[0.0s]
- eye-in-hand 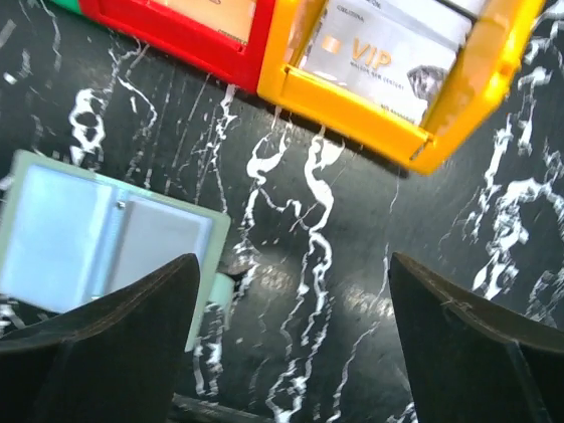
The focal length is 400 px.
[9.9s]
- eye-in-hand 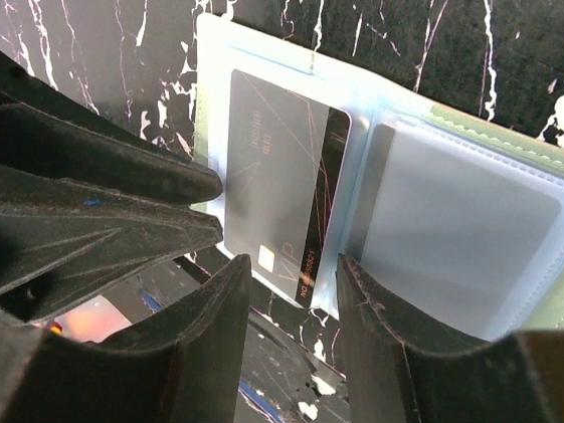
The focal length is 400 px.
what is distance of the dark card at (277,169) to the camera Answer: Depth: 14.7 cm.
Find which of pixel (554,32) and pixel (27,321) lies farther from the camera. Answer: I think pixel (27,321).
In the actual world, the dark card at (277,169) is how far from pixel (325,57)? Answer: I'd say 4.3 cm.
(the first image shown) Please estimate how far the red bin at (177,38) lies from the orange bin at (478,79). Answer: approx 17.3 cm
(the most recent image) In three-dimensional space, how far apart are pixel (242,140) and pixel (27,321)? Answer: My estimate is 10.3 cm.
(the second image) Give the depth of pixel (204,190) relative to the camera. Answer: I'd say 17.0 cm.
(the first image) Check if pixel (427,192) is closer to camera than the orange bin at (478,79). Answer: Nope.
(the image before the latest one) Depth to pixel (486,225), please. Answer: Pixel (486,225) sits about 27.0 cm away.
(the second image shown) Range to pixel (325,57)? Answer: Estimated at 12.8 cm.
